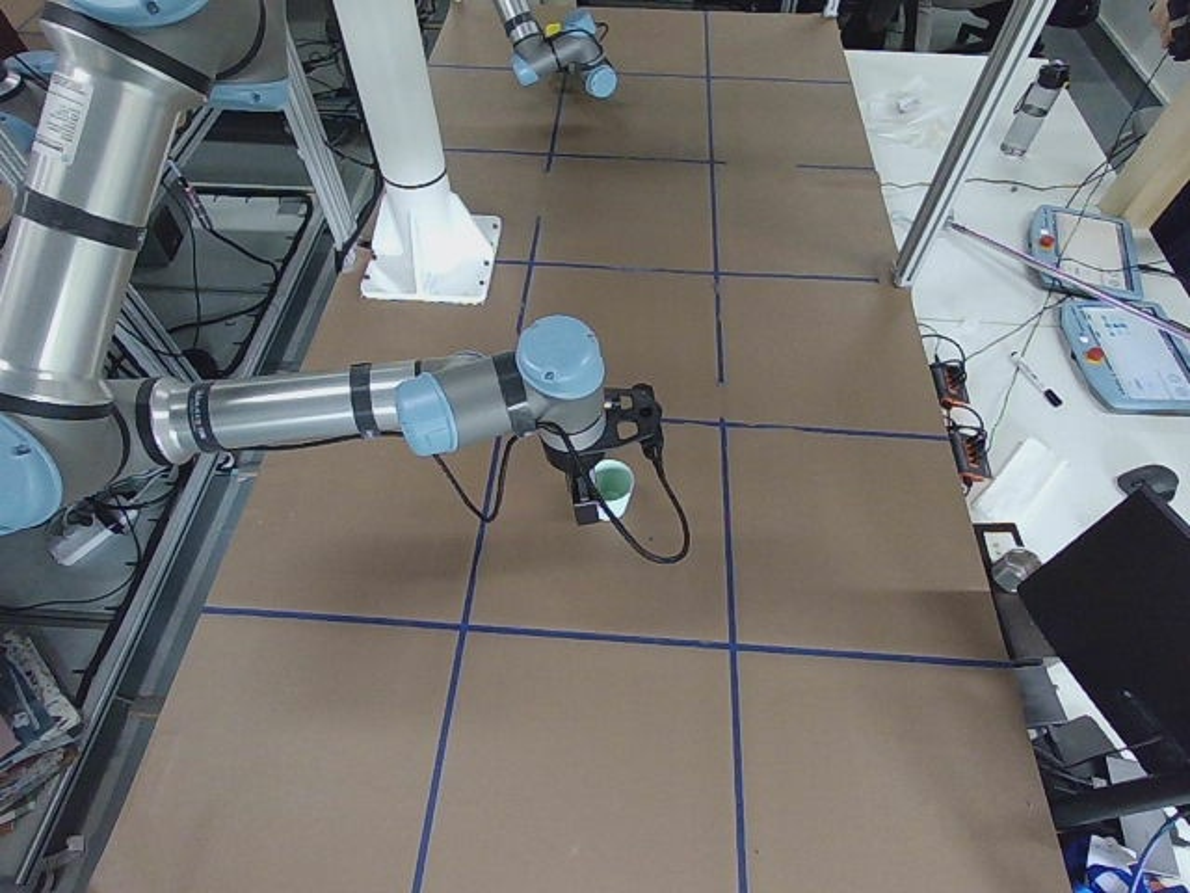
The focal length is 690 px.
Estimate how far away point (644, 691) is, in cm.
97.1
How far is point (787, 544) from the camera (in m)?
1.101
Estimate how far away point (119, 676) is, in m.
1.727
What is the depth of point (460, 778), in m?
0.909
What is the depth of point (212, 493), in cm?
210.2
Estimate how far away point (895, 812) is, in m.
0.885
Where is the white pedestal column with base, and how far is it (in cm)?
(430, 246), 138.3 cm
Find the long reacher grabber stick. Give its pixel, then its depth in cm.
(1123, 300), 151.8 cm
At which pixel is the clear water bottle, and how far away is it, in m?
(1034, 105), 1.816 m
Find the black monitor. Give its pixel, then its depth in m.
(1114, 601), 0.824 m
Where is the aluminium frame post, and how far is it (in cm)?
(1023, 32), 101.6 cm
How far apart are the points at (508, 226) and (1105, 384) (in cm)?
129.4
